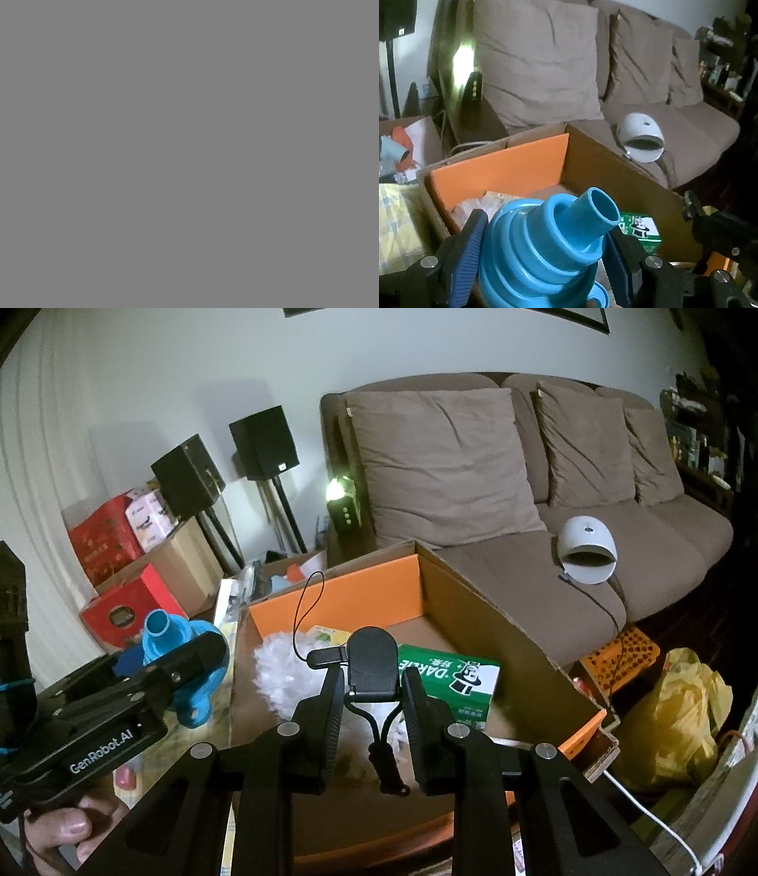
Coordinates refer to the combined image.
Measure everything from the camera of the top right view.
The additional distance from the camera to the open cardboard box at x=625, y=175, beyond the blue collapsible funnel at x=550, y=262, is 26.8 centimeters.
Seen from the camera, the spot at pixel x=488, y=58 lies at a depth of 69.3 centimeters.
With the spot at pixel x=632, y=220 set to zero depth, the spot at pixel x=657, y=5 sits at 117.6 centimeters.
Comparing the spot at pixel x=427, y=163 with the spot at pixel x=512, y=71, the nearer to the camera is the spot at pixel x=427, y=163.
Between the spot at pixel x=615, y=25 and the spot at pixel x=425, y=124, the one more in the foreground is the spot at pixel x=425, y=124.
